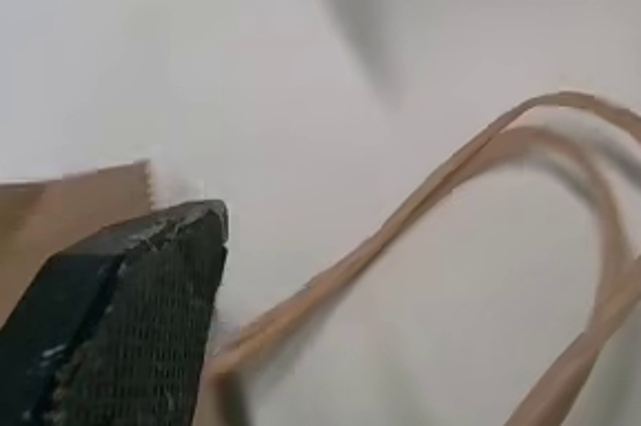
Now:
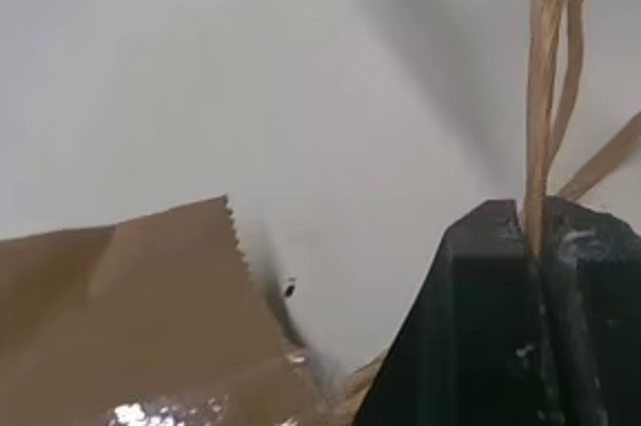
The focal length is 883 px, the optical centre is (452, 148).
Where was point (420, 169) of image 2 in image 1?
[324, 139]
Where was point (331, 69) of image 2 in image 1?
[257, 37]
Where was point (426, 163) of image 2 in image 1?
[330, 133]
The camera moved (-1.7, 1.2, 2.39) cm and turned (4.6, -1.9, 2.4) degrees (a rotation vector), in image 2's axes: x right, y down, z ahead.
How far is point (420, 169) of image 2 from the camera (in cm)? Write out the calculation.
In image 1: (324, 139)
Lens distortion: small
With the camera's turn undone = (324, 139) rotated by (-4.6, 1.9, -2.4) degrees = (355, 215)
Disparity in x = 355 − 420 = -65 px
Pixels from centre = 355 − 452 = -97 px
Depth = (focal length × move right − pixels from centre × move ahead) ÷ disparity = (883 × (-1.7) − (-97) × 2.39) ÷ (-65) = (-1501.1 − (-231.83)) ÷ (-65) = -1269.27 ÷ (-65) = 19.5 cm
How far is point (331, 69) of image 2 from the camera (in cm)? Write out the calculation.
In image 1: (257, 37)
Lens distortion: small
With the camera's turn undone = (257, 37) rotated by (-4.6, 1.9, -2.4) degrees = (286, 116)
Disparity in y = 116 − 69 = 47 px
Pixels from centre = 116 − 148 = -32 px
Depth = (focal length × move down − pixels from centre × move ahead) ÷ disparity = (883 × 1.2 − (-32) × 2.39) ÷ 47 = (1059.6 − (-76.48)) ÷ 47 = 1136.08 ÷ 47 = 24.2 cm
